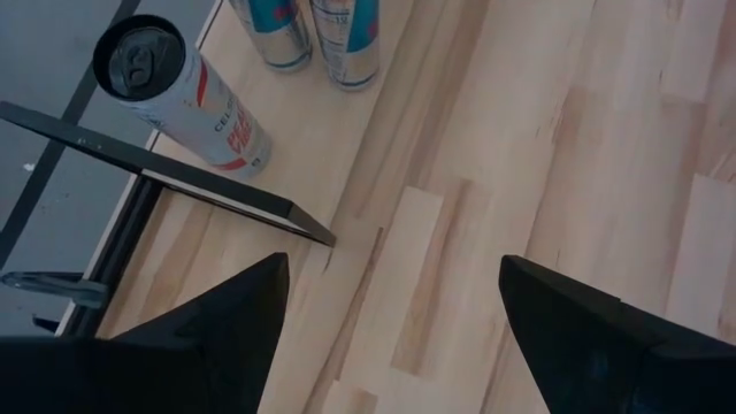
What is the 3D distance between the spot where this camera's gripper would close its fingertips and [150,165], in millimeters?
182

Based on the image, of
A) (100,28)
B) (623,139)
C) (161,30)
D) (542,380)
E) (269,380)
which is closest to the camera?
(542,380)

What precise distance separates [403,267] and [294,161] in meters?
0.148

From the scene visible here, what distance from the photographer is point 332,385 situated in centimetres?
35.6

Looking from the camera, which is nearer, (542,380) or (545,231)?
(542,380)

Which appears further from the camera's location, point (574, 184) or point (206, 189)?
point (574, 184)

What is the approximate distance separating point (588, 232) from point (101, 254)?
0.494 m

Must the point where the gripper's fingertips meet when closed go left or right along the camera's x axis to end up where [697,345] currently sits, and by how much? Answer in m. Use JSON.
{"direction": "right", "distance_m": 0.042}

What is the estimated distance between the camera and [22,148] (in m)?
1.352

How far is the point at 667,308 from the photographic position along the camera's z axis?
13.90 inches

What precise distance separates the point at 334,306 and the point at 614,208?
0.984 feet

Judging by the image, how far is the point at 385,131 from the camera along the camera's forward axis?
0.403m

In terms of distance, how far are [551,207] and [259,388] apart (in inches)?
14.34

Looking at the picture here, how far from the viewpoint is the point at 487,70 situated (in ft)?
1.349

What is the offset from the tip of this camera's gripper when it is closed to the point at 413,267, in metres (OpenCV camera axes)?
(0.033, 0.038, 0.264)

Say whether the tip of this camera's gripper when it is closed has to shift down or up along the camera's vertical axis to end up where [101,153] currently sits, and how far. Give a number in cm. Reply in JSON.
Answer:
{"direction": "up", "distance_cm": 5.3}

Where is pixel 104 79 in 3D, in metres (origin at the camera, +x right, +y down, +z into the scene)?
(-0.151, -0.074, 0.208)

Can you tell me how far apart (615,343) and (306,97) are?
1.141 ft

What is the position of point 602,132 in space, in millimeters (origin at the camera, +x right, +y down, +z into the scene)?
(245, -82, 390)

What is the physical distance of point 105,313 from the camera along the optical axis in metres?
0.381

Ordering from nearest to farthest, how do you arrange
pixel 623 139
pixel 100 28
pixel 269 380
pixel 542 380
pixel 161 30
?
pixel 542 380, pixel 161 30, pixel 269 380, pixel 623 139, pixel 100 28

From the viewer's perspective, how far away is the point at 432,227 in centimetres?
38.1

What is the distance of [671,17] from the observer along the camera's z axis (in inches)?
16.22

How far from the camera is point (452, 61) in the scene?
415 millimetres

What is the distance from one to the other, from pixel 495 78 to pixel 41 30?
73.32 inches

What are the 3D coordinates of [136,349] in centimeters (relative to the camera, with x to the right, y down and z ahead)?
(-2.7, 1.6, 4.2)

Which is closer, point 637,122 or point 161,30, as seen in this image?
point 161,30
